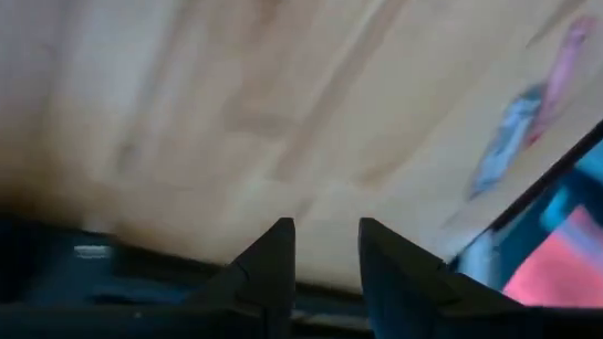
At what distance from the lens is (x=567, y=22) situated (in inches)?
8.75

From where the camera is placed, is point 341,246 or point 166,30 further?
point 341,246

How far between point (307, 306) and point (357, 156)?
153mm

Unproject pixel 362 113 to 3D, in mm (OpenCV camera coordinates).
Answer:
(37, -35, 223)

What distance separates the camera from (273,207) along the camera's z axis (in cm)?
25.0

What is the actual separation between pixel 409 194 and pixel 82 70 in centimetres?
23.0

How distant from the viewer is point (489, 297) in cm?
6.1

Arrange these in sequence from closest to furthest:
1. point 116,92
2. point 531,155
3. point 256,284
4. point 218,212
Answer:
point 256,284 < point 116,92 < point 218,212 < point 531,155

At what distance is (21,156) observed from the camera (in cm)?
18.1

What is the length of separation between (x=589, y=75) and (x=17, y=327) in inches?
13.03

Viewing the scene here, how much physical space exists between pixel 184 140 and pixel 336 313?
225 millimetres

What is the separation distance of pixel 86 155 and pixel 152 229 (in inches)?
2.57

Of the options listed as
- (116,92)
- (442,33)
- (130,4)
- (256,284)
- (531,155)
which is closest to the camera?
(256,284)

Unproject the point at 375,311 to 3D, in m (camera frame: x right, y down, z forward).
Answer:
(0.018, 0.035, 0.087)

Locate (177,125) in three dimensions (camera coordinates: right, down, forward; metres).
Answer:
(-0.067, -0.024, 0.194)

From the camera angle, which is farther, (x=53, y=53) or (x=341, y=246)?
(x=341, y=246)

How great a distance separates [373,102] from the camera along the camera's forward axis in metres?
0.219

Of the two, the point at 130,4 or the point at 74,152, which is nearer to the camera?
the point at 130,4

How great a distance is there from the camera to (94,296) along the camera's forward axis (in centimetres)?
21.5

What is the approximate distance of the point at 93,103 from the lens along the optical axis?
0.576 ft

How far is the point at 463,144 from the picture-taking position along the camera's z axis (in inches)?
10.35

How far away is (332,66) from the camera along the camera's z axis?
0.199 meters

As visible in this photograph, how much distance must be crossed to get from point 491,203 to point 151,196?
281 mm
